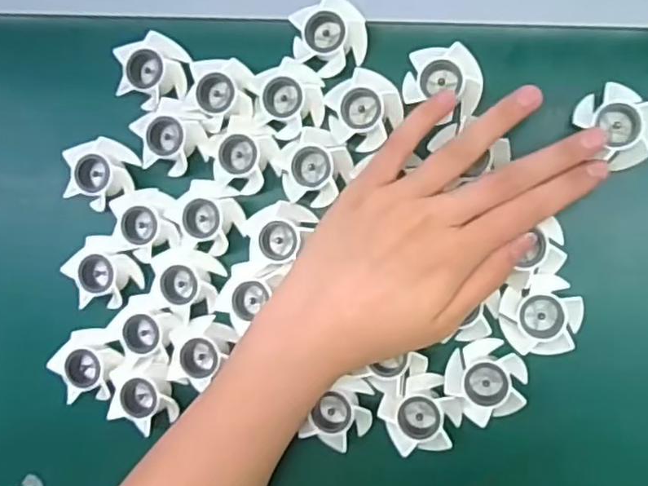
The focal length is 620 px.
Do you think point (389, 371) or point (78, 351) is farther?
point (78, 351)

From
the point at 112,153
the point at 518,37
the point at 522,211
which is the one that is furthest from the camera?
the point at 112,153

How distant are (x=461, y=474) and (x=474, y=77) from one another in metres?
0.229

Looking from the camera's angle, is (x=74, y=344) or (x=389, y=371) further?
(x=74, y=344)

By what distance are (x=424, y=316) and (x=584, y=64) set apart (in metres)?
0.163

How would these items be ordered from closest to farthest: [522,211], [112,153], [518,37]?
[522,211]
[518,37]
[112,153]

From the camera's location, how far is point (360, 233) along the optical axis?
11.64 inches

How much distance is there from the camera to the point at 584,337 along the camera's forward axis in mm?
353

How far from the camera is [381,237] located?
29.3cm

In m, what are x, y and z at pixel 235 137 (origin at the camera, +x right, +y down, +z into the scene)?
(-0.048, -0.059, 0.354)

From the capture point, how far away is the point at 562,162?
0.962 feet

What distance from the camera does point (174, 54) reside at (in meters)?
0.366

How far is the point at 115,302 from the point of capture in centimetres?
38.8

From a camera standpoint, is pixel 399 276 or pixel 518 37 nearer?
pixel 399 276

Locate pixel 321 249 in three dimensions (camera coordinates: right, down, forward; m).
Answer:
(0.000, 0.003, 0.308)

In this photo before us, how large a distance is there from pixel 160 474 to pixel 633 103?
0.310 meters

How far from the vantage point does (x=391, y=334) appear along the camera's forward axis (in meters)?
0.299

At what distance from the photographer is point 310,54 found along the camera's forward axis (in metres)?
0.340

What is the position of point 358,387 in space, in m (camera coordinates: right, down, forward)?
(0.020, 0.080, 0.348)

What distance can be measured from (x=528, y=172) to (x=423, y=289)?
77 millimetres

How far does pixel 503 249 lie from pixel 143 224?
0.206m

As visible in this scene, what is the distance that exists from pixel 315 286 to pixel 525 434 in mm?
165

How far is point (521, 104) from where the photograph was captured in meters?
0.297
